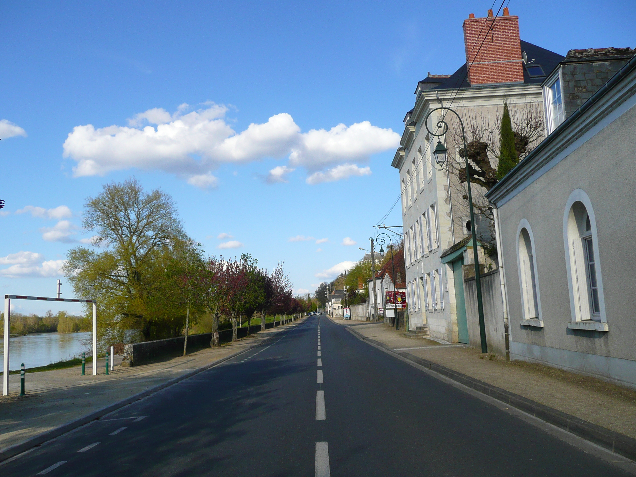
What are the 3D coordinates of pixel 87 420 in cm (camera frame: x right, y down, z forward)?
(-400, 314, 860)

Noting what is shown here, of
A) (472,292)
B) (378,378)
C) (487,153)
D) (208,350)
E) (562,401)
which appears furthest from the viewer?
(208,350)

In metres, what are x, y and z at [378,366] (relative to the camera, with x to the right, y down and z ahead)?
(1.80, 3.81, 14.94)

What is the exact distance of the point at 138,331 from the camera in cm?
3528

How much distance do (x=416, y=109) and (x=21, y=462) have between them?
24.0 m

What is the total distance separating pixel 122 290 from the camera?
34177 mm

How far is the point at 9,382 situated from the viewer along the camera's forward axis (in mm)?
13113

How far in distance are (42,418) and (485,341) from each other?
13.2 metres

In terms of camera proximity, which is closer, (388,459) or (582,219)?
(388,459)

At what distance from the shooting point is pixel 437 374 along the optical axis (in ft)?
42.1

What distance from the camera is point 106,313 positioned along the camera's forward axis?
33.2m

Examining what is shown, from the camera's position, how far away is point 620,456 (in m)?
5.22

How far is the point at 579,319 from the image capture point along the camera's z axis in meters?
10.2

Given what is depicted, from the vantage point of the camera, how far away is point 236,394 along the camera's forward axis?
10.6 metres

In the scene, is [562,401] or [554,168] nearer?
[562,401]

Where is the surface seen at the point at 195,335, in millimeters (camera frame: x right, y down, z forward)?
(-7433, 5887, 30235)

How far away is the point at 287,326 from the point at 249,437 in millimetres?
68515

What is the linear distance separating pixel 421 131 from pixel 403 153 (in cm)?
726

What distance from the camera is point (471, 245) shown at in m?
19.2

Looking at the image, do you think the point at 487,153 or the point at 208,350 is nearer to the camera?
the point at 487,153

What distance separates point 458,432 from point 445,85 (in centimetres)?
2152

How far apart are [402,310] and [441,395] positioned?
30978 millimetres

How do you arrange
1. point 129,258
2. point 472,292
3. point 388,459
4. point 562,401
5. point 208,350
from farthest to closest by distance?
1. point 129,258
2. point 208,350
3. point 472,292
4. point 562,401
5. point 388,459
